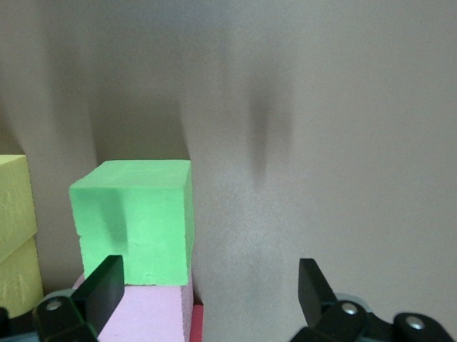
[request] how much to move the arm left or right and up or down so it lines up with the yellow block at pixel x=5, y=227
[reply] Left: 13cm / up: 2cm.
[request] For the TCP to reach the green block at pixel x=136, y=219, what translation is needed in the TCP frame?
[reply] Left: 4cm / up: 3cm / back: 1cm.
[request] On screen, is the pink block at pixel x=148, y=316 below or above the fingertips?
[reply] Below.
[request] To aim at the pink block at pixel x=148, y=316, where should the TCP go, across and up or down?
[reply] Left: 4cm / down: 3cm.
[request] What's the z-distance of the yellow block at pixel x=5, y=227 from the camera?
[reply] ~19cm.
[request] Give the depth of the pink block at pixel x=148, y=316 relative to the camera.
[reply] ~17cm.
